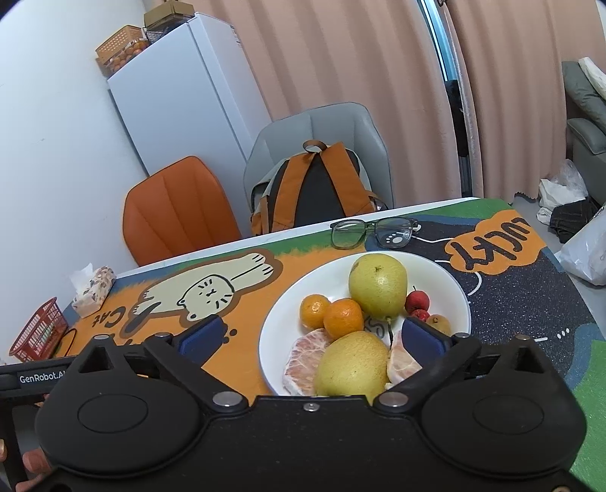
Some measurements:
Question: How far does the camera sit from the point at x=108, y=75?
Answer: 862 mm.

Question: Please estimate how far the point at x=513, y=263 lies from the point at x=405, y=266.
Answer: 145 mm.

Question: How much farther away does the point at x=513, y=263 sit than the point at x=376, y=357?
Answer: 88 mm.

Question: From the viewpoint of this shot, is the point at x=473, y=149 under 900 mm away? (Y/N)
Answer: N.

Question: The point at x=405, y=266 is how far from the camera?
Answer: 301 mm.

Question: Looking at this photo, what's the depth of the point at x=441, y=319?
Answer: 231 mm.

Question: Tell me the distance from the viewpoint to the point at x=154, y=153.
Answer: 1063 mm.

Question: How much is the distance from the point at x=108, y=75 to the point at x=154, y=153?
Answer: 496 mm.

